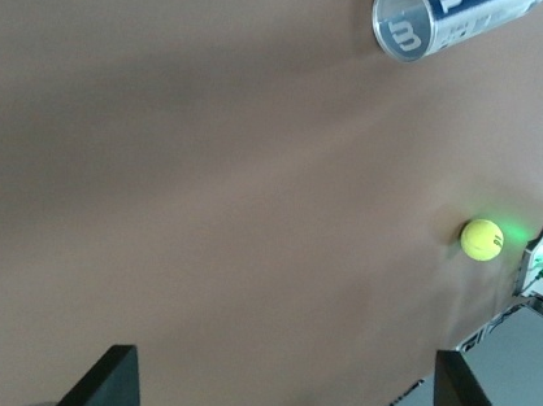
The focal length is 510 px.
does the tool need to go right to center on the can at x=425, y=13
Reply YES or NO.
YES
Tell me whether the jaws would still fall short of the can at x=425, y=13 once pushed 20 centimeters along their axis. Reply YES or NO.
YES
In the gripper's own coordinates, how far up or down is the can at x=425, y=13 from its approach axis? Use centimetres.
19.7 centimeters up
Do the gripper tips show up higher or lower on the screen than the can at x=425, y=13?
lower
